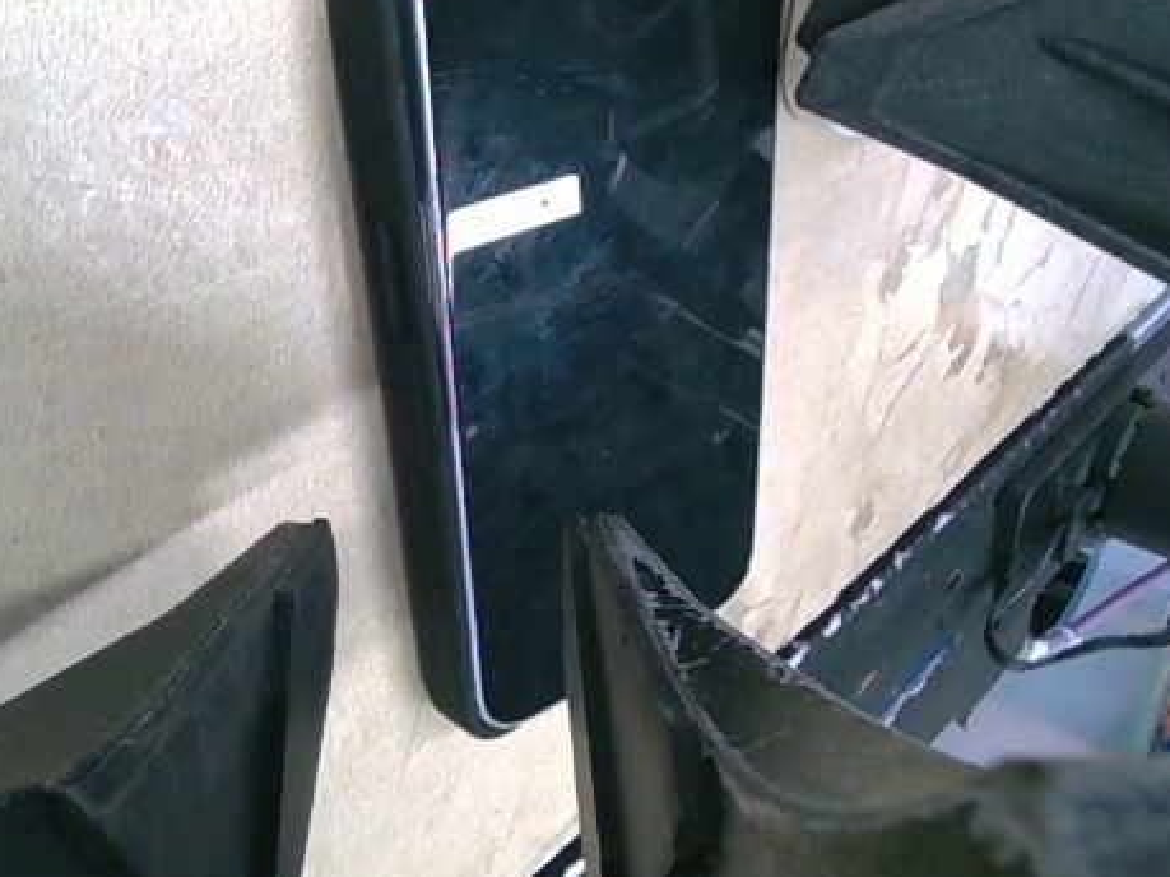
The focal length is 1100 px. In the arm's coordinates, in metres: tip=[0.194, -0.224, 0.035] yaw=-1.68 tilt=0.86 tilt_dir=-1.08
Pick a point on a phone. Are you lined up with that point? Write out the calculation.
Phone: pixel (600, 243)
Going straight down, the gripper lands at: (322, 463)
Offset right in the picture ≈ 0.045 m
Offset up in the picture ≈ 0.029 m
Picture right, in the arm's axes = (cos(yaw), sin(yaw)) = (cos(-1.68), sin(-1.68)) = (-0.109, -0.994)
Picture up, in the arm's axes = (-sin(yaw), cos(yaw)) = (0.994, -0.109)
Move = offset right * picture right + offset up * picture up = 0.045 * (-0.109, -0.994) + 0.029 * (0.994, -0.109) = (0.024, -0.048) m
Goal = tip + move = (0.194, -0.224) + (0.024, -0.048) = (0.218, -0.272) m
Length of the move = sqrt(0.024^2 + (-0.048)^2) = 0.054 m
Lined up (within 0.02 m)? 0.054 >= 0.02, so no
